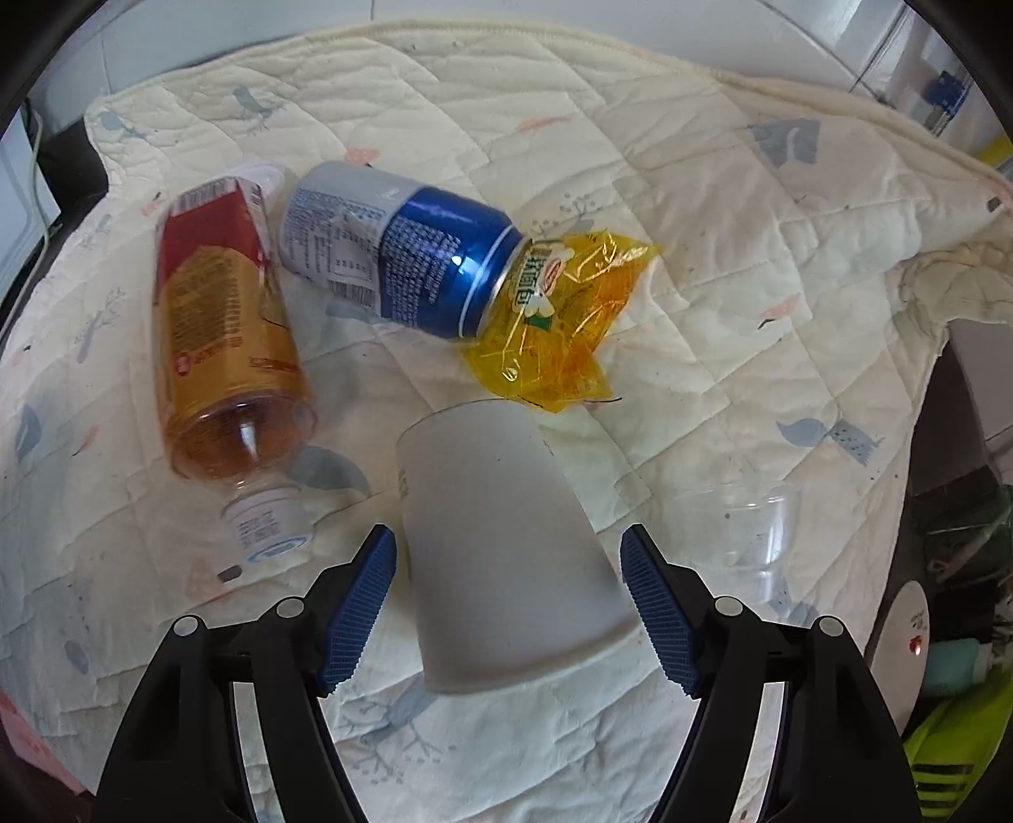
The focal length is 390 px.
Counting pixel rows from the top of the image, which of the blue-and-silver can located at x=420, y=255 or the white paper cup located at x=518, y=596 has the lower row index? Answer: The blue-and-silver can.
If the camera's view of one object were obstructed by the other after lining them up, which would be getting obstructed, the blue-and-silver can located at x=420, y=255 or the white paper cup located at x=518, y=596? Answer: The blue-and-silver can.
